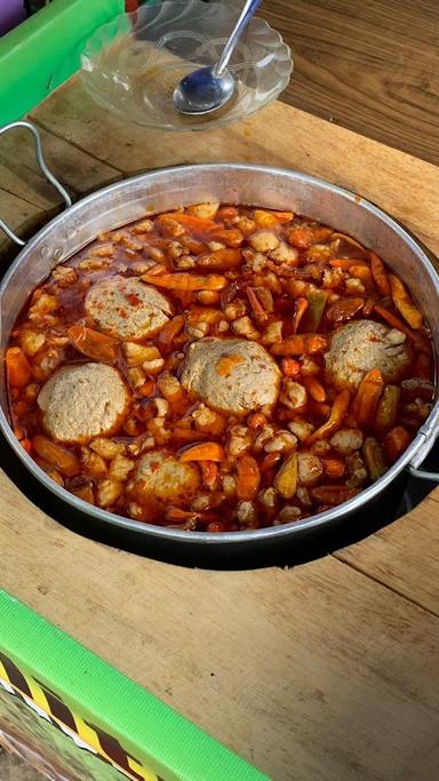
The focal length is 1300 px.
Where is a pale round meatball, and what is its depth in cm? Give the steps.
Position in the image: (231, 374)
Opposite edges: (184, 361), (278, 388)
Apparent span = √((278 - 184)² + (388 - 361)²) = 98 px
Real span ≈ 7.6 cm
Depth = focal length × real span / apparent span = 1300 × 7.6 / 98 = 100.8 cm
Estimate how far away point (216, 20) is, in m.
1.302
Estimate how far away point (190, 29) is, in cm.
129.5
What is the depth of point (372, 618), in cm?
91.7
